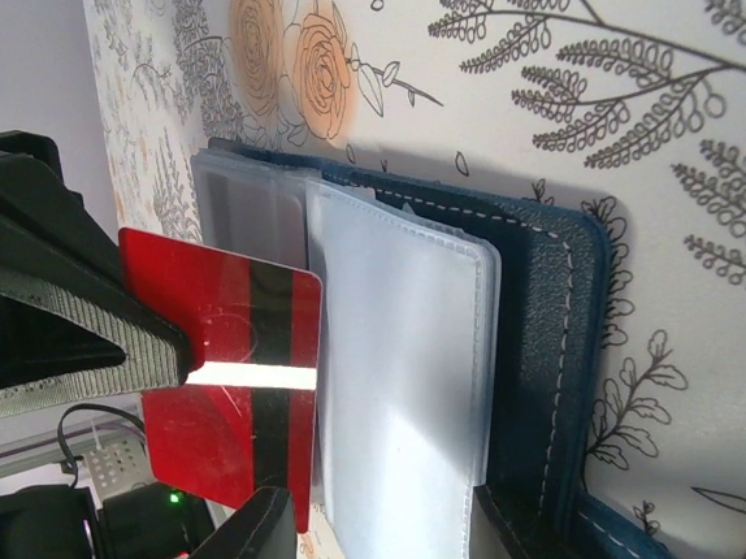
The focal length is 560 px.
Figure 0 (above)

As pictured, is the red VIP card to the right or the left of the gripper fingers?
left

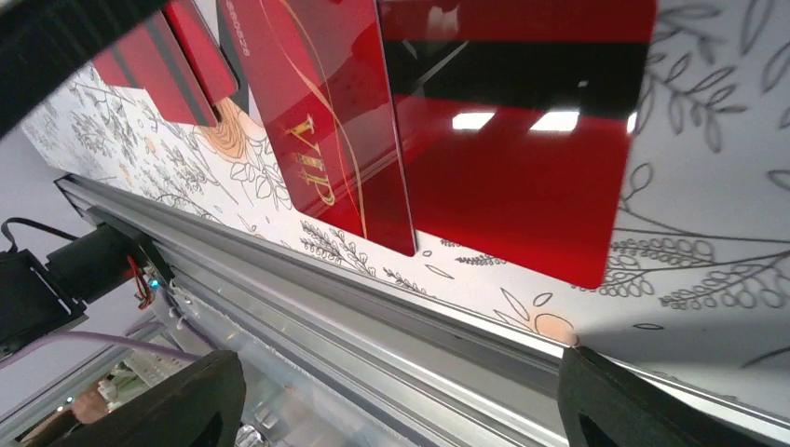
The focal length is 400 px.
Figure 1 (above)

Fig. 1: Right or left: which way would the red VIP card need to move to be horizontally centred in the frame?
left

